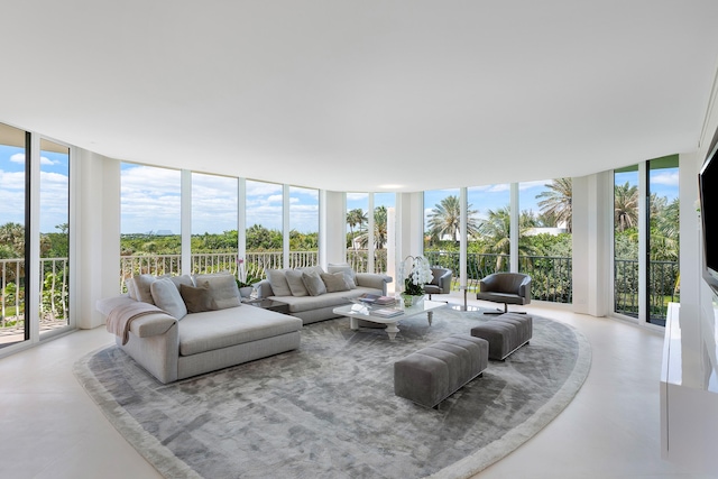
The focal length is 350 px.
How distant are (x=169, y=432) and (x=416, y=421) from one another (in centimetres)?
167

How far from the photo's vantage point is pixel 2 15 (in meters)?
1.84

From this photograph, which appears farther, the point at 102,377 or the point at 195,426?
the point at 102,377

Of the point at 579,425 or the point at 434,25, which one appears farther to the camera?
the point at 579,425

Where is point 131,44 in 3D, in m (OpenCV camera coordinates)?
(-1.35, -1.16, 2.10)

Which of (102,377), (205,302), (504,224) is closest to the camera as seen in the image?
(102,377)

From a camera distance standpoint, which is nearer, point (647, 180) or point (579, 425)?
point (579, 425)

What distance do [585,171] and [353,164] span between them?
12.4ft

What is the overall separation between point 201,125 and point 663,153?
568 cm

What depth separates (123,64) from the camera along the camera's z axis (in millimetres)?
2350

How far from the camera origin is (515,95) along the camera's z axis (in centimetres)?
281

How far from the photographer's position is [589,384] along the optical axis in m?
3.23

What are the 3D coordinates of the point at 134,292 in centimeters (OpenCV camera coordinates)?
(-244, 57, 385)

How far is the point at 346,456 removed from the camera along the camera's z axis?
212cm

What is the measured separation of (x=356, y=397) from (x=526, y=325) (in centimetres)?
243

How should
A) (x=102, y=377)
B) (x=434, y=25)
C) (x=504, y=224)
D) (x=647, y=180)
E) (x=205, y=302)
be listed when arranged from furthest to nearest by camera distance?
(x=504, y=224) → (x=647, y=180) → (x=205, y=302) → (x=102, y=377) → (x=434, y=25)

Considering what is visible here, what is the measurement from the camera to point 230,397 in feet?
9.47

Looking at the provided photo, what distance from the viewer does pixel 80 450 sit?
85.9 inches

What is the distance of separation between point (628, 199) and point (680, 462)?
5.29 m

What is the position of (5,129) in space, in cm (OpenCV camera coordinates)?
(-407, -126, 407)

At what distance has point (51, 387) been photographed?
3.08m

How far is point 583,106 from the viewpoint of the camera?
3012 millimetres

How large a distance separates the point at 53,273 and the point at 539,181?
828 cm
